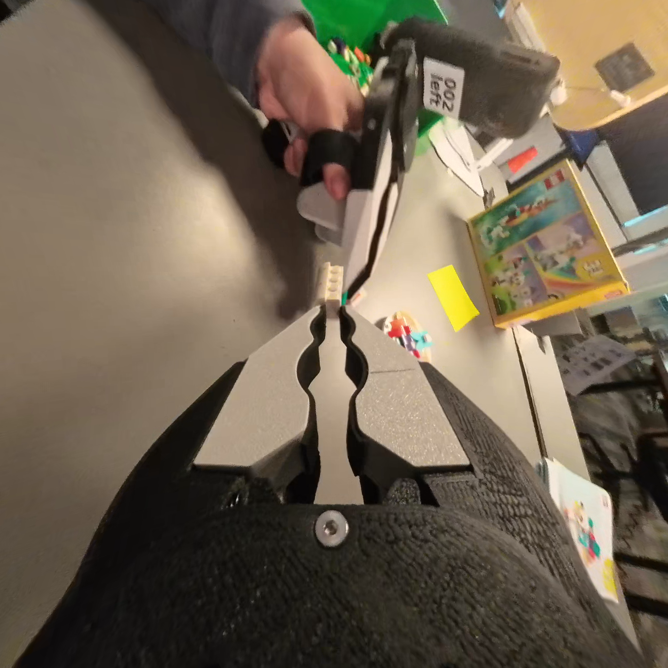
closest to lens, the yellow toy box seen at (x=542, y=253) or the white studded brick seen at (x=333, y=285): the white studded brick
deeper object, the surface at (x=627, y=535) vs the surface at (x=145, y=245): the surface at (x=627, y=535)
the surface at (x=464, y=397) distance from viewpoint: 8.2 cm
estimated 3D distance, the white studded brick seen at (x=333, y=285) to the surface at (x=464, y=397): 9.7 cm
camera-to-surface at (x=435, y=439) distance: 7.0 cm
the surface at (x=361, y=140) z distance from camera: 16.7 cm
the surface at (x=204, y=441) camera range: 7.0 cm
